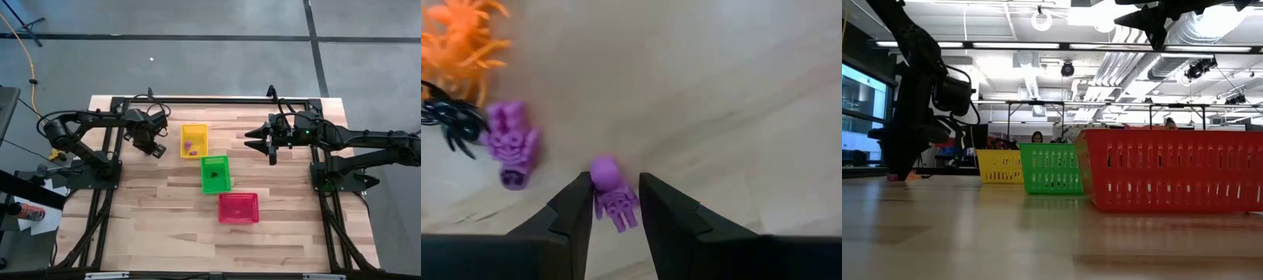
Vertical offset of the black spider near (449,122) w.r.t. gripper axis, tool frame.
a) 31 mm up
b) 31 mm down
a

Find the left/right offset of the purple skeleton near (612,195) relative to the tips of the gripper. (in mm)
4 mm to the left

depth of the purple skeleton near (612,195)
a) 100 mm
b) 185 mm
a

